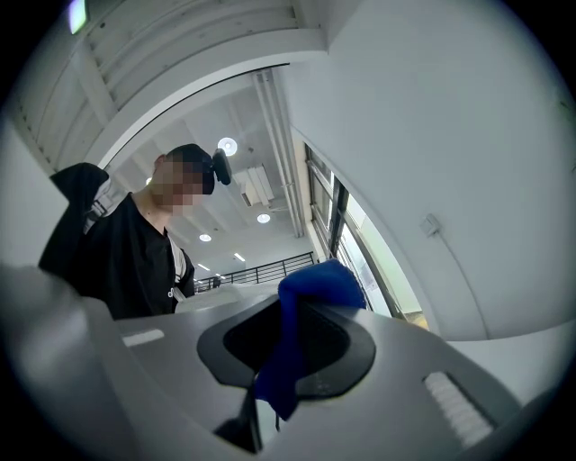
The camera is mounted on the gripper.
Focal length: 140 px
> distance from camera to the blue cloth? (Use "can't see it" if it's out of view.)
0.09 meters
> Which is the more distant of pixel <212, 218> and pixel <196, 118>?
Pixel <212, 218>
